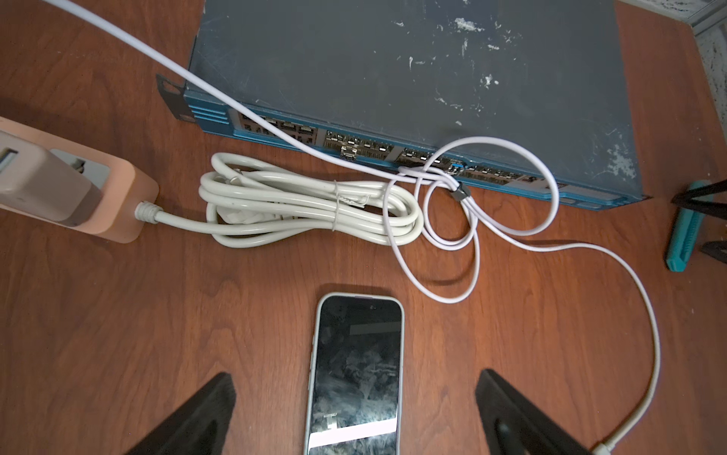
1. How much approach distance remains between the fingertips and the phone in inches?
roughly 3.1 in
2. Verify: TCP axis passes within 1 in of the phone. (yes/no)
no
